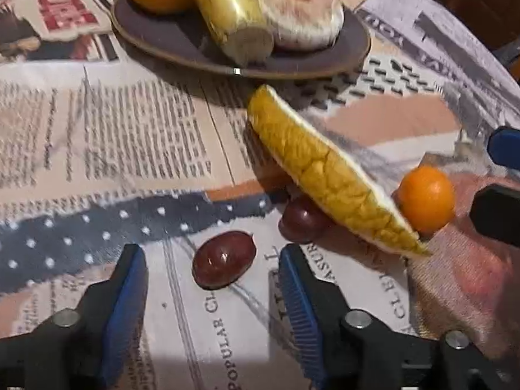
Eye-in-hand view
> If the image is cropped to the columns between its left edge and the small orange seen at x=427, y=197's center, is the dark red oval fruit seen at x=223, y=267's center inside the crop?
Yes
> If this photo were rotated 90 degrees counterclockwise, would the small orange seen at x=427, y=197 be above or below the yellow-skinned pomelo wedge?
Above
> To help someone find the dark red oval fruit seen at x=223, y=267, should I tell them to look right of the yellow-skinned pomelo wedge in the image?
No
